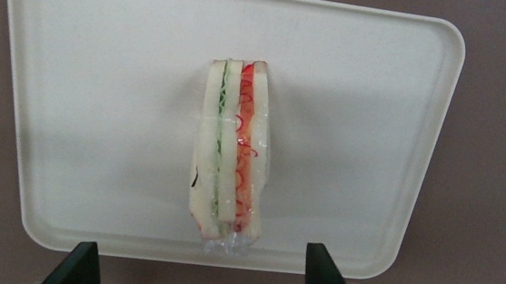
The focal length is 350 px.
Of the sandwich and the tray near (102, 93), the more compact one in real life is the sandwich.
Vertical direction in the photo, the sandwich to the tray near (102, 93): up.
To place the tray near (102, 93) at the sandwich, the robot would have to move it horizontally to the right in the image.
